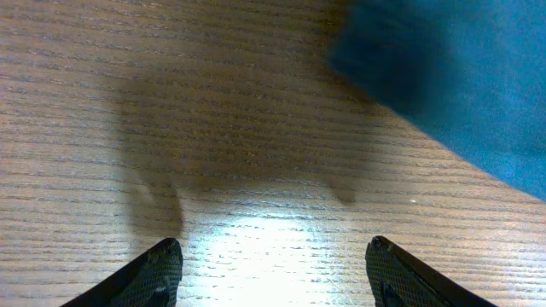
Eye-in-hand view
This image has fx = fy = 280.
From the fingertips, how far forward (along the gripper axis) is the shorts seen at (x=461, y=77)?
The shorts seen at (x=461, y=77): 38mm.
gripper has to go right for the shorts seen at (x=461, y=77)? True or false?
true
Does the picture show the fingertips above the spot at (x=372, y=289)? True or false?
True.
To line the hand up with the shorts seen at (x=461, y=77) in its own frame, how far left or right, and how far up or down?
It's 73mm to the right and 52mm up in the gripper's frame.
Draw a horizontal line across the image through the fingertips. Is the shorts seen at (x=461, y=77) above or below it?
In the image, the shorts seen at (x=461, y=77) is above the fingertips.
